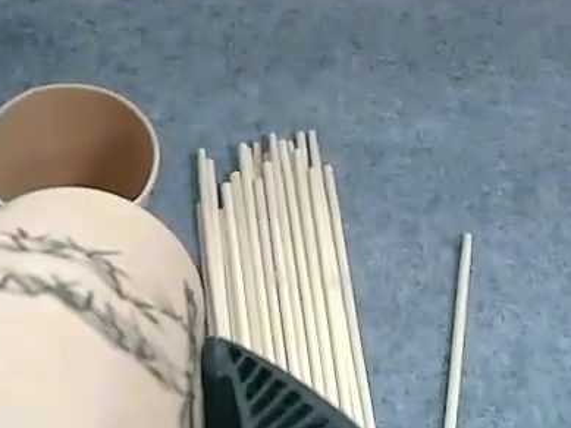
### What depth would a depth sensor at the camera report for the wooden chopsticks at [279, 254]?
A: 35.8 centimetres B: 96.0 centimetres C: 58.6 centimetres
A: 35.8 centimetres

### How far does pixel [109, 142] sit from the wooden chopsticks at [279, 254]?
A: 22.5 centimetres B: 10.9 centimetres C: 5.3 centimetres D: 2.6 centimetres
B: 10.9 centimetres

### Determine the distance from pixel [9, 76] to pixel [444, 191].
A: 14.4 centimetres B: 26.8 centimetres
B: 26.8 centimetres

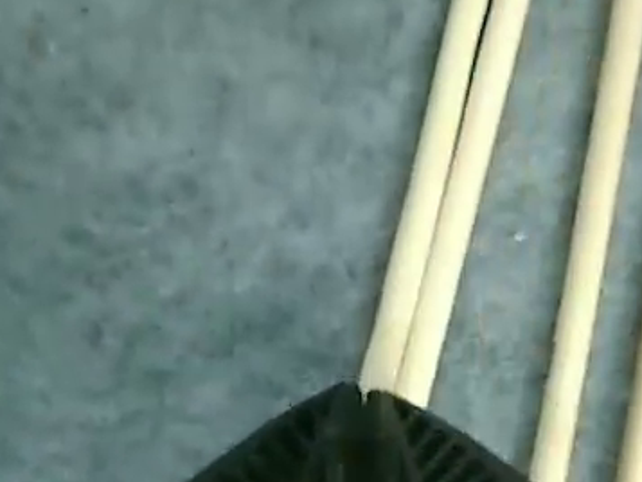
### What depth would a depth sensor at the camera report for the loose chopsticks at [445, 153]?
A: 116.1 centimetres B: 14.4 centimetres C: 57.9 centimetres D: 28.9 centimetres
B: 14.4 centimetres

### How far does the loose chopsticks at [445, 153] sit from pixel [376, 150] in cm?
1.2 centimetres

### Determine the distance from pixel [475, 81] to pixel [457, 186]. Report lengths in cm.
1.9 centimetres

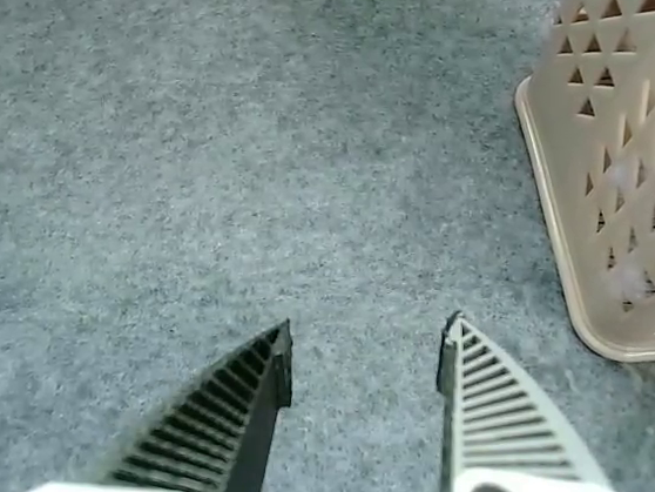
### What depth would a depth sensor at the camera report for pixel [12, 213]?
A: 15.0 centimetres B: 40.7 centimetres C: 24.7 centimetres
C: 24.7 centimetres

### How far does pixel [467, 179] sit from the basket wall at [627, 175]?
A: 7.6 centimetres B: 16.1 centimetres
A: 7.6 centimetres

### Determine the distance from pixel [628, 60] to pixel [12, 213].
A: 25.9 centimetres B: 41.6 centimetres C: 10.0 centimetres D: 16.1 centimetres
A: 25.9 centimetres

